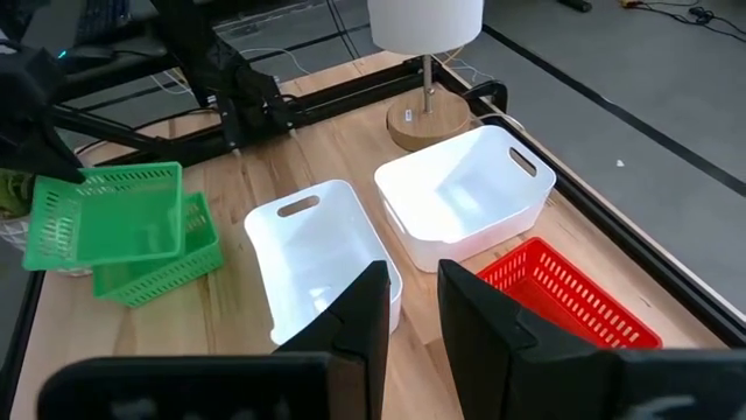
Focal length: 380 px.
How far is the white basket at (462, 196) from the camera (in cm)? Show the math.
Real size: about 15.6 cm
Edges: (449, 141), (491, 247)
Size in the image = sqrt((491 - 449)^2 + (247 - 141)^2) = 114 px
Depth = focal length * real size / size in the image = 380 * 15.6 / 114 = 52.0 cm
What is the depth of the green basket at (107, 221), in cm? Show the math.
Real size: about 10.9 cm
Edges: (98, 169), (106, 263)
Size in the image = sqrt((106 - 98)^2 + (263 - 169)^2) = 94 px
Depth = focal length * real size / size in the image = 380 * 10.9 / 94 = 44.1 cm
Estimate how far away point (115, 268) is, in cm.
47.3
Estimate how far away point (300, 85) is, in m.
0.808
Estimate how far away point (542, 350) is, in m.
0.059
